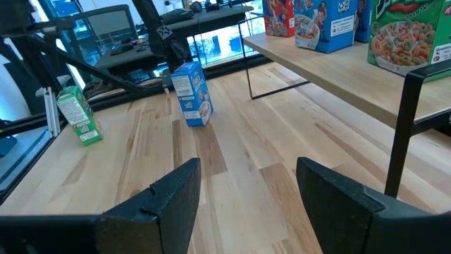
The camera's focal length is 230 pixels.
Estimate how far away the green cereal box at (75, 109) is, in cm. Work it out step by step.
True span ≈ 13.4 cm
Endpoints: (63, 88), (94, 141)
Apparent span = sqrt((94 - 63)^2 + (141 - 88)^2) = 61 px
Distance = focal length * true span / apparent span = 230 * 13.4 / 61 = 50.5 cm
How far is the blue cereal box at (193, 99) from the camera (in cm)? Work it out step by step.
True span ≈ 13.2 cm
Endpoints: (184, 64), (200, 125)
Apparent span = sqrt((200 - 184)^2 + (125 - 64)^2) = 63 px
Distance = focal length * true span / apparent span = 230 * 13.2 / 63 = 48.2 cm
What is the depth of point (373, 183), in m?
0.291
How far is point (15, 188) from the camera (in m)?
0.443
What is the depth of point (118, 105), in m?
0.725
